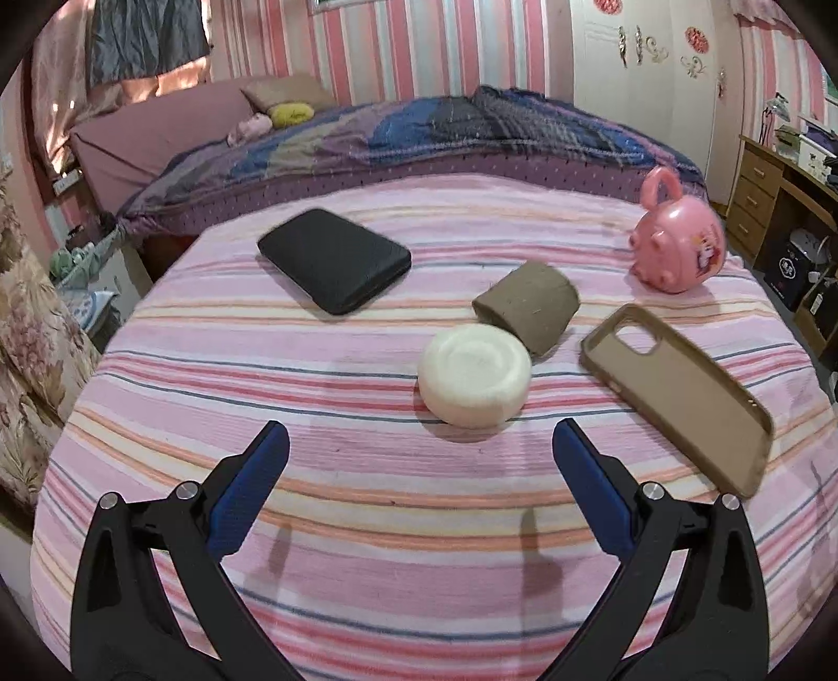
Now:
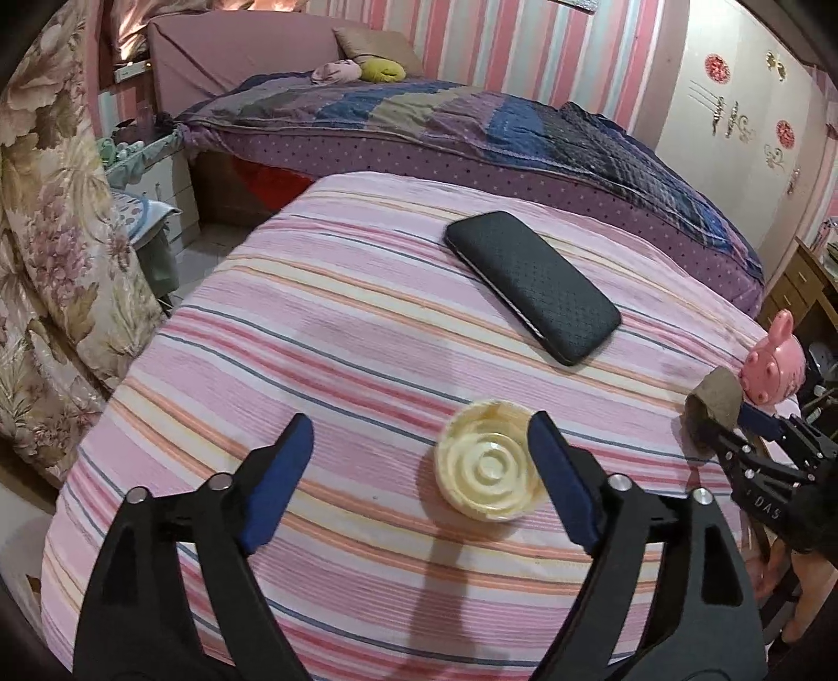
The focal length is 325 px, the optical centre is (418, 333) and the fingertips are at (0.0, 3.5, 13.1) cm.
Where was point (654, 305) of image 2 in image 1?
[473, 229]
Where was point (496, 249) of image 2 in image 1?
[292, 240]
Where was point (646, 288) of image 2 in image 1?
[465, 218]
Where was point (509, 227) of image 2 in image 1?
[311, 219]
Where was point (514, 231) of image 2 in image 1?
[314, 221]
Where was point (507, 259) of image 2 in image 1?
[299, 245]
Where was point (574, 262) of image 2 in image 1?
[376, 224]
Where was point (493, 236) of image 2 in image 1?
[292, 232]
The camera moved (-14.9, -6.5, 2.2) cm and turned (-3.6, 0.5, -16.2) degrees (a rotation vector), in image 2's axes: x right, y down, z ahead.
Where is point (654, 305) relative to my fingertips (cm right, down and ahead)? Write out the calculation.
In image 1: (473, 229)
Lens distortion: too large to triangulate
Depth by eye ≈ 24.8 cm
Right of the camera ≈ 22.5 cm
Down from the camera ≈ -2.6 cm
Offset = (right, down, depth) - fingertips = (22.5, -2.6, 24.8) - (0.0, 3.5, 13.1) = (22.5, -6.1, 11.7) cm
Between the fingers? no
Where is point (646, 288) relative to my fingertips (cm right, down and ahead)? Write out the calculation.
In image 1: (465, 218)
Lens distortion: too large to triangulate
Depth by eye ≈ 25.9 cm
Right of the camera ≈ 22.3 cm
Down from the camera ≈ -4.4 cm
Offset = (right, down, depth) - fingertips = (22.3, -4.4, 25.9) - (0.0, 3.5, 13.1) = (22.3, -7.9, 12.8) cm
Between the fingers? no
